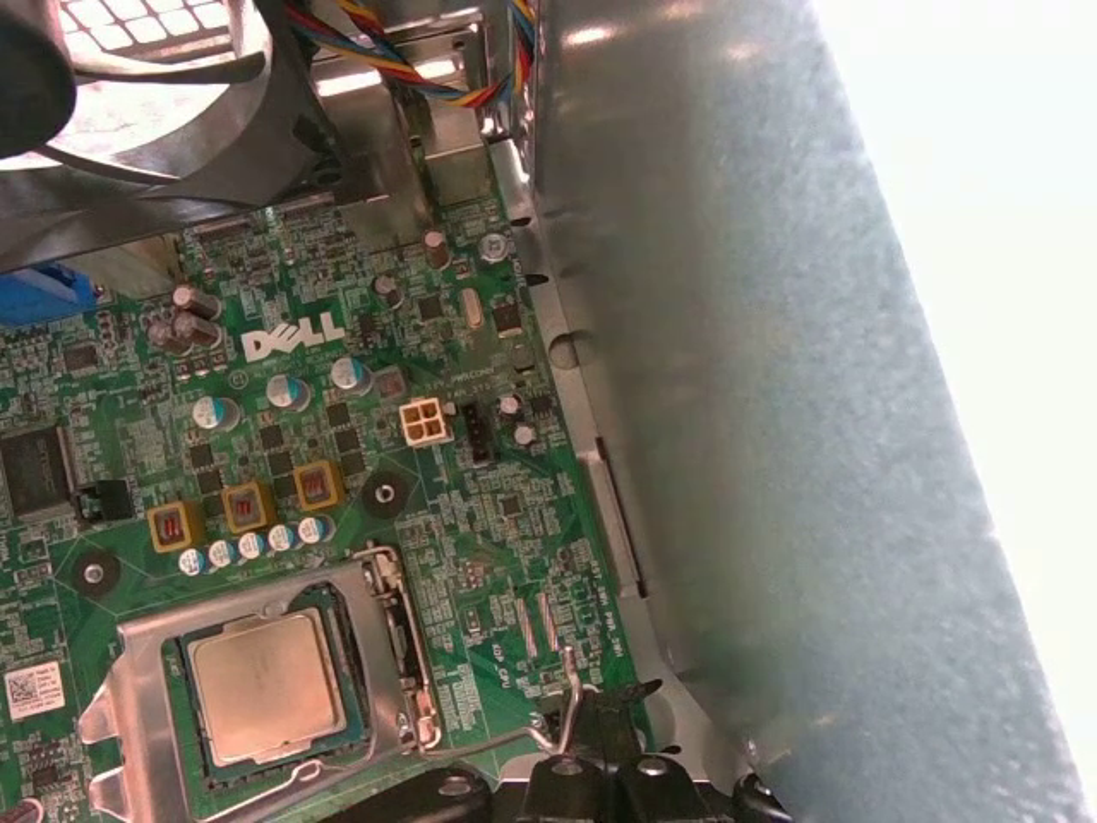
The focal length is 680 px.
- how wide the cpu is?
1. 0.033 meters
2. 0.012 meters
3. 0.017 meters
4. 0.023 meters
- 1
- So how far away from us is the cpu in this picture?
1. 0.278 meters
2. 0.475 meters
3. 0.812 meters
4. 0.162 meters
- 4
